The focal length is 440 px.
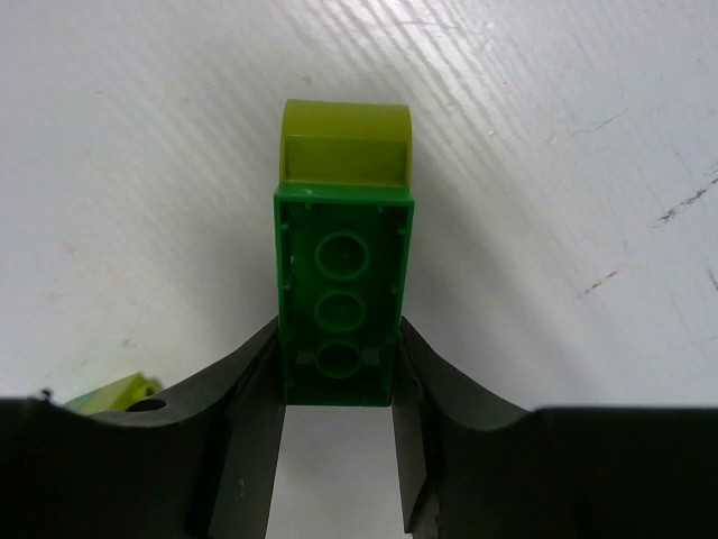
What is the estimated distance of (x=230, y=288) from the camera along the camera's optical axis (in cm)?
15.9

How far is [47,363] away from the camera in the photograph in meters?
0.174

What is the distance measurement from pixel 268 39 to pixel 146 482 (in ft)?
0.398

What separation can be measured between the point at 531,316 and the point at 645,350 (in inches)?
1.86

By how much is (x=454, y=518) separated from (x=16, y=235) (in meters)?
0.171

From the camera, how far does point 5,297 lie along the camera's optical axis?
0.163m

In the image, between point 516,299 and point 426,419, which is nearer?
point 426,419

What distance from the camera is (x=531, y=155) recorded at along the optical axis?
13.9 centimetres

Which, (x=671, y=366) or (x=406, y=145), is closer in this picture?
(x=406, y=145)

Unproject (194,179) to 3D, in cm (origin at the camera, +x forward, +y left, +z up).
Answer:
(14.5, 5.5, 3.2)

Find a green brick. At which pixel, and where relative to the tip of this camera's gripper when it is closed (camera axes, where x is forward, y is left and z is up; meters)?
[342,280], offset (-0.038, -0.002, 0.016)

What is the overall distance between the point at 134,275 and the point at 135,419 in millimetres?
111

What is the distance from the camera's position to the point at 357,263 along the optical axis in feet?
0.370

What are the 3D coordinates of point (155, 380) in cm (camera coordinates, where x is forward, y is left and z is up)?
(17.5, 8.2, -4.2)

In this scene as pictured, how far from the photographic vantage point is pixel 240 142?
14.0cm

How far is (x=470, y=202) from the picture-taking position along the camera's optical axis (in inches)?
5.70

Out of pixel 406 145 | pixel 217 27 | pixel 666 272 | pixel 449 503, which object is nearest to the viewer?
pixel 449 503

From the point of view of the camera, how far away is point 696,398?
0.560 feet
